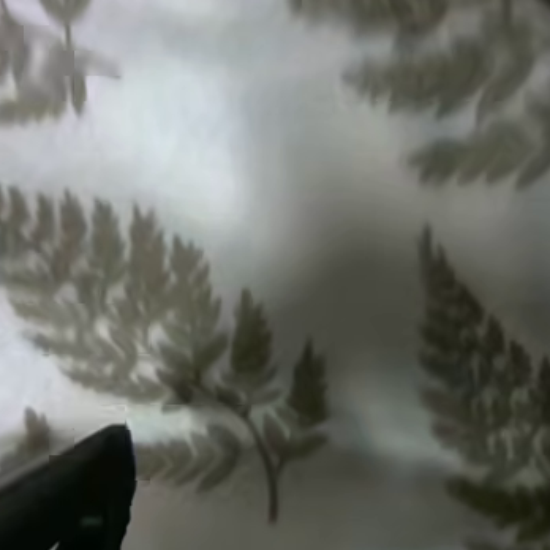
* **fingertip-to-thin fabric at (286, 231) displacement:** Left by 1.1 cm, up by 4.1 cm, forward by 1.5 cm.
